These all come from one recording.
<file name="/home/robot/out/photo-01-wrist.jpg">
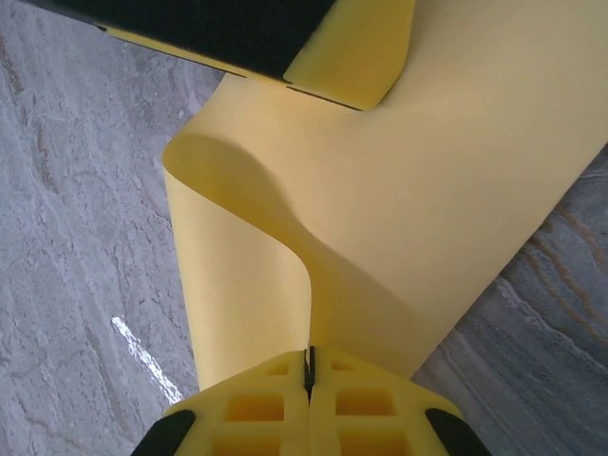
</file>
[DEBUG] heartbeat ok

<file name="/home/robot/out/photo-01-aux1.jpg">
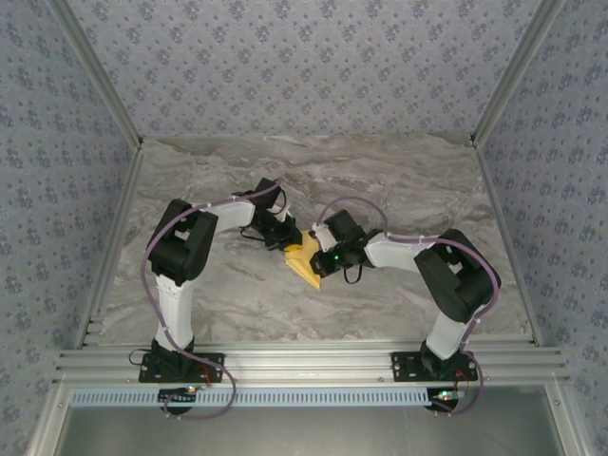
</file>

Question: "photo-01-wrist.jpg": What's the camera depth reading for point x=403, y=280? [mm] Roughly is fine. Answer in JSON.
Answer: {"estimate_mm": 90}

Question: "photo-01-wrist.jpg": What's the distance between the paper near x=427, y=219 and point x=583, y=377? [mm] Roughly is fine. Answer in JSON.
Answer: {"estimate_mm": 46}

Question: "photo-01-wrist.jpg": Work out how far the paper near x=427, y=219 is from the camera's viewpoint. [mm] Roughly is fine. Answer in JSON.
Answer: {"estimate_mm": 87}

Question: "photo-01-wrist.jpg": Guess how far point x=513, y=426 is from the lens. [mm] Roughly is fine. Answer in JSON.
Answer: {"estimate_mm": 83}

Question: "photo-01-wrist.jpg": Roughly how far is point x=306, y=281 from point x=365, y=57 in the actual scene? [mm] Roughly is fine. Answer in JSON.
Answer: {"estimate_mm": 55}

